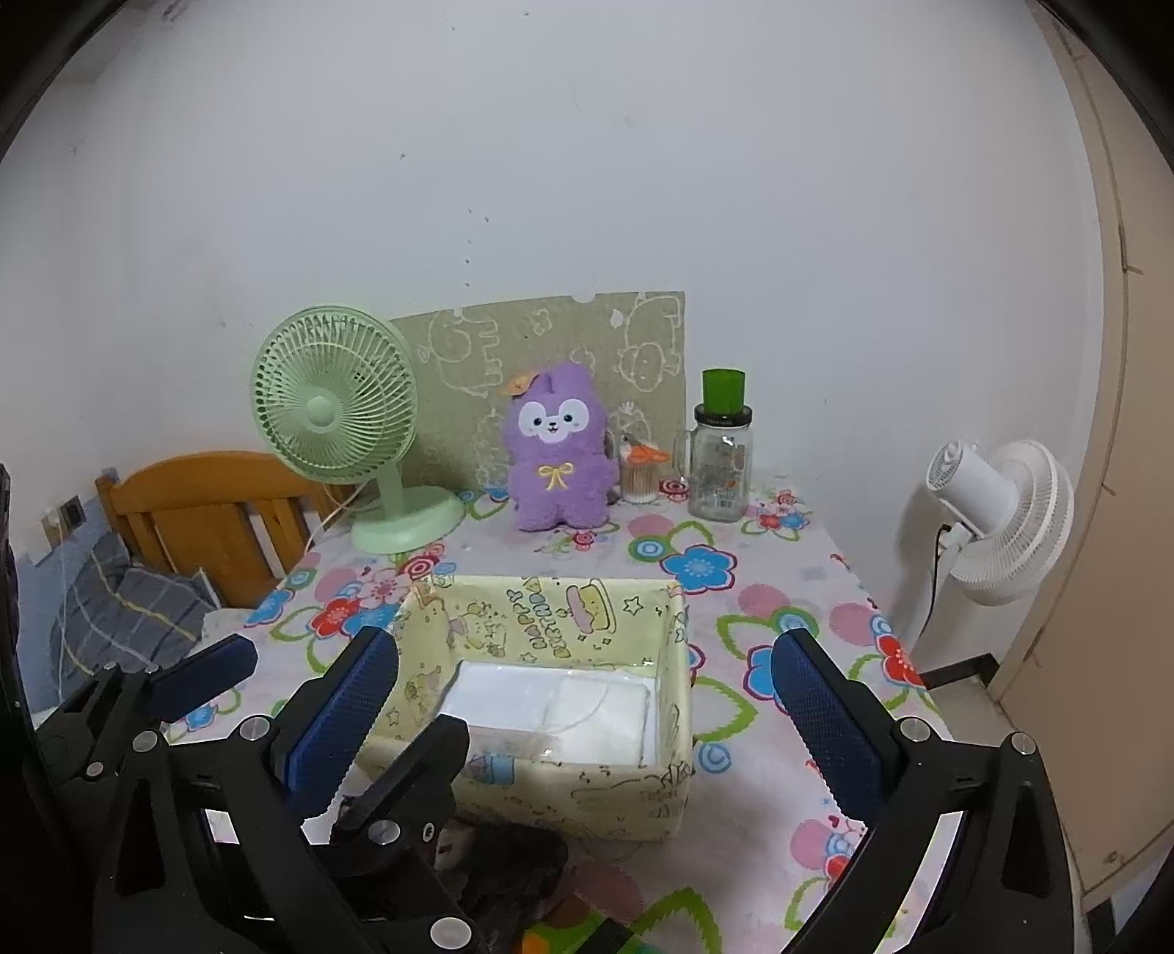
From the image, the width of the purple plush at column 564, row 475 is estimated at 12.2 centimetres.
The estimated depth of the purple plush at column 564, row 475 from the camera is 55.1 centimetres.
